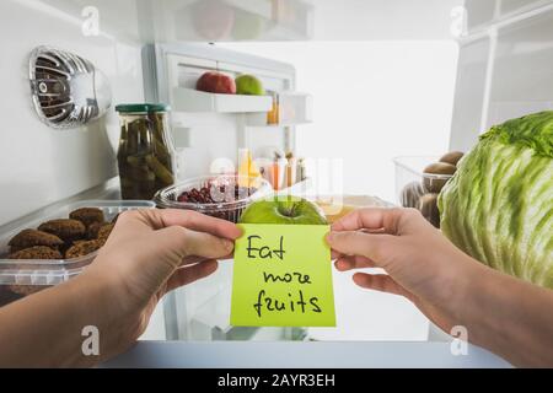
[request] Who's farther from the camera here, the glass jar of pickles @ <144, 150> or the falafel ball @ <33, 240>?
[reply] glass jar of pickles
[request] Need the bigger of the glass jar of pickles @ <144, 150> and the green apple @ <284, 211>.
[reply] glass jar of pickles
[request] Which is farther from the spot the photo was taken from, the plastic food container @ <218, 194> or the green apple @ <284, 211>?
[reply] plastic food container
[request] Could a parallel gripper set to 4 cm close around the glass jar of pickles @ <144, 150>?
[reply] no
